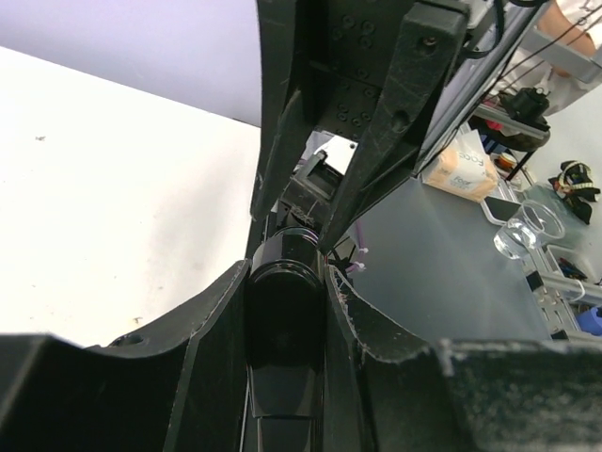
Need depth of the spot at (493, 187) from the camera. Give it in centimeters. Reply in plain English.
74.4 centimetres, roughly.
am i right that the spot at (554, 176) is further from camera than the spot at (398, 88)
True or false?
True
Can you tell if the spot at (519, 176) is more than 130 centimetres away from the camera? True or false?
True
